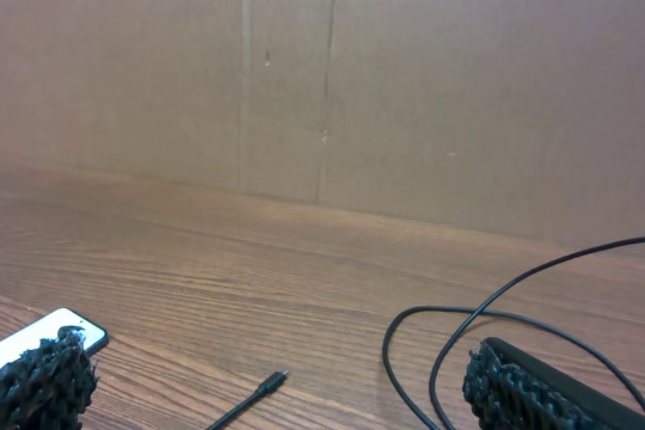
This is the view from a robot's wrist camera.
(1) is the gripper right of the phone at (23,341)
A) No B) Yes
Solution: B
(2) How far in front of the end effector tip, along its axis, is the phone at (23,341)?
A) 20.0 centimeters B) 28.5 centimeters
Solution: A
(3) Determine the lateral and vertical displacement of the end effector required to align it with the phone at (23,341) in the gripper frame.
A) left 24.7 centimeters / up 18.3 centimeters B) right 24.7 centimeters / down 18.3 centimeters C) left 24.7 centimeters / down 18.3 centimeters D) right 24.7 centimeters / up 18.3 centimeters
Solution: C
